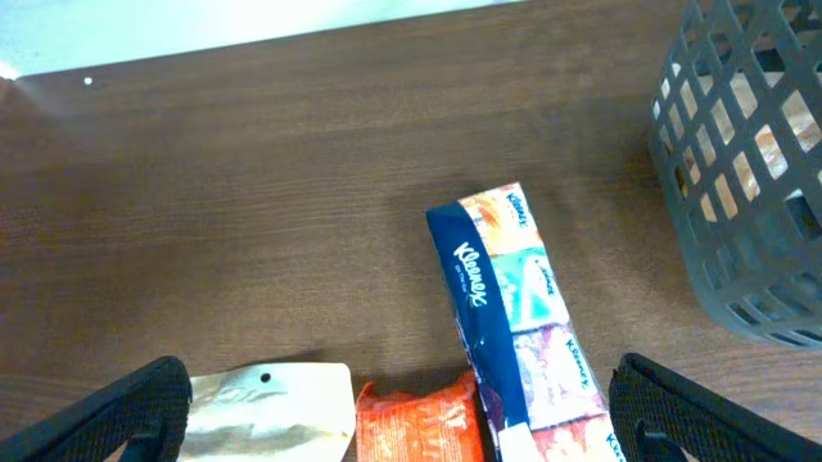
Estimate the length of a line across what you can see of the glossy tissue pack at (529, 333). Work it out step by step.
True span ≈ 6.7 cm
Opposite edges: (468, 354), (569, 320)
Apparent span = √((569 - 468)² + (354 - 320)²) = 107 px
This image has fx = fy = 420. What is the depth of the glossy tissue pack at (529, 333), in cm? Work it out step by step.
Depth = focal length × true span / apparent span = 420 × 6.7 / 107 = 26.3 cm
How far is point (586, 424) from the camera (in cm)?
23.5
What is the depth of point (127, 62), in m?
0.506
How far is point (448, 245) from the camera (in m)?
0.292
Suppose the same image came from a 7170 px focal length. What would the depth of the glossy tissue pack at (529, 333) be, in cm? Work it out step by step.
Depth = focal length × true span / apparent span = 7170 × 6.7 / 107 = 449.0 cm
